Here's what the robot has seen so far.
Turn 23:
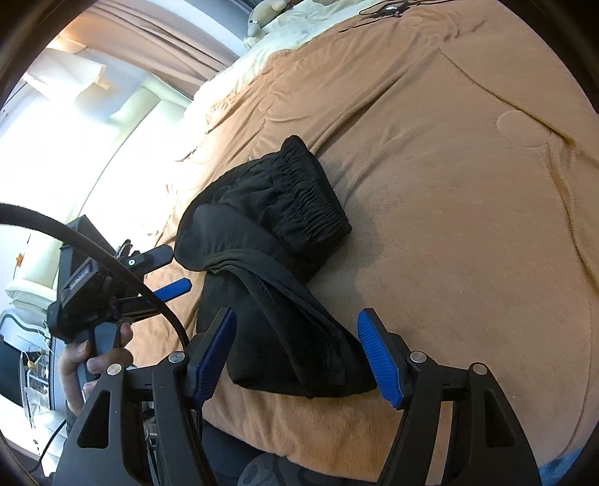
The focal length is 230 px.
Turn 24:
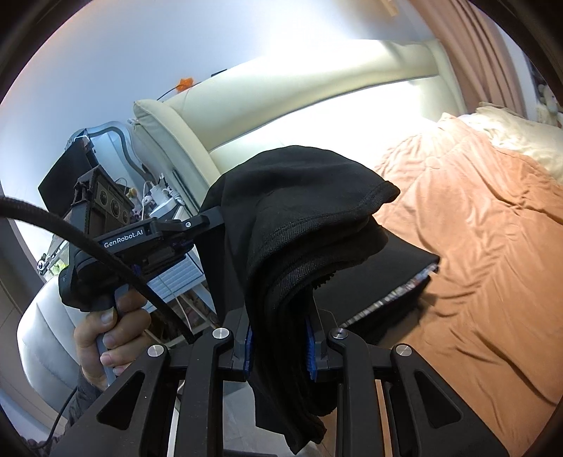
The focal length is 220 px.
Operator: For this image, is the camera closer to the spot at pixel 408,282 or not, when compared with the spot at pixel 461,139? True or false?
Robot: true
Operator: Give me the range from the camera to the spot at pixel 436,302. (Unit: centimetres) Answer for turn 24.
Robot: 38 cm.
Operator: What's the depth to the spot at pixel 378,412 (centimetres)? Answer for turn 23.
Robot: About 10 cm.
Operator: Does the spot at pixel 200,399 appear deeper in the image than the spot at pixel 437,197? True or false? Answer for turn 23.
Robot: false
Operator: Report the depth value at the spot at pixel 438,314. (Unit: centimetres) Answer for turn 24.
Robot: 35 cm.
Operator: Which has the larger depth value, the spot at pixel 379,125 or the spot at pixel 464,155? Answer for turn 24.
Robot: The spot at pixel 379,125, I'd say.
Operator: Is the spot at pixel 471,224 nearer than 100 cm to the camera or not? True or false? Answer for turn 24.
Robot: true
